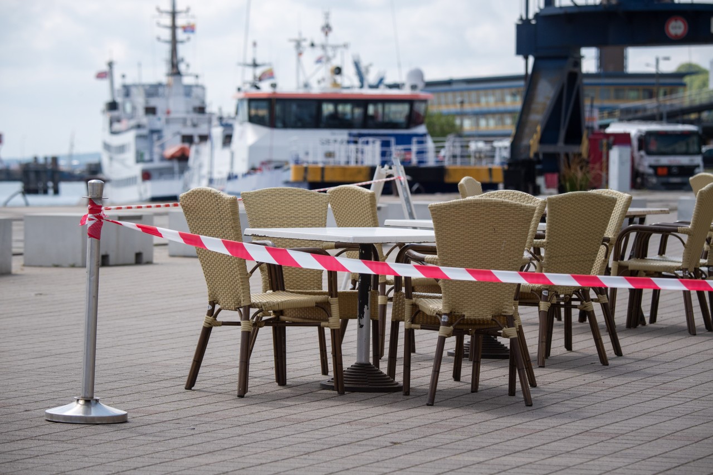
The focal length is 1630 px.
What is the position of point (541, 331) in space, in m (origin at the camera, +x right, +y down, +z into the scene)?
(1.09, 0.56, 9.64)

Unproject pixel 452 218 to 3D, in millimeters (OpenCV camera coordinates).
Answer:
(454, -90, 7759)

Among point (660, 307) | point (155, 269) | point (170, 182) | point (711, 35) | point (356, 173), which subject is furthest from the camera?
point (170, 182)

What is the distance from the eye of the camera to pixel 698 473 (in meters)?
6.00

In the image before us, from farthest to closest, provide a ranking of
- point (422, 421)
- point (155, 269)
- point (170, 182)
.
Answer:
point (170, 182)
point (155, 269)
point (422, 421)

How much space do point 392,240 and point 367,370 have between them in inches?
35.7

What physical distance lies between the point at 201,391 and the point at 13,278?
395 inches

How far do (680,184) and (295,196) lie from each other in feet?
190

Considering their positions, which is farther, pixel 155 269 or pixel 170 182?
pixel 170 182

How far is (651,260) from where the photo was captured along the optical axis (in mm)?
12259

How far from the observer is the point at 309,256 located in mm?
7785

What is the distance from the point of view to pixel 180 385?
8.70m

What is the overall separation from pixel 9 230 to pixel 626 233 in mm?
8659

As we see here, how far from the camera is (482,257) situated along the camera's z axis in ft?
25.7

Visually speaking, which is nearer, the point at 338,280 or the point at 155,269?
the point at 338,280

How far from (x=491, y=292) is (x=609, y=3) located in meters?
29.4

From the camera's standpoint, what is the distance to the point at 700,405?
7.93 meters

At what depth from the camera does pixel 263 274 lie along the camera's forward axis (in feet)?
33.0

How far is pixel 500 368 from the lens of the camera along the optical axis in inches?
382

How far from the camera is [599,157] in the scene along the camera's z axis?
60985mm

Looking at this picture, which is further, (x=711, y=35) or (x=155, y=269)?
(x=711, y=35)

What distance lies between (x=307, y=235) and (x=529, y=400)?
1370 mm

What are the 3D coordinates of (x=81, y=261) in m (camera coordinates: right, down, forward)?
(-3.43, 0.30, 20.32)
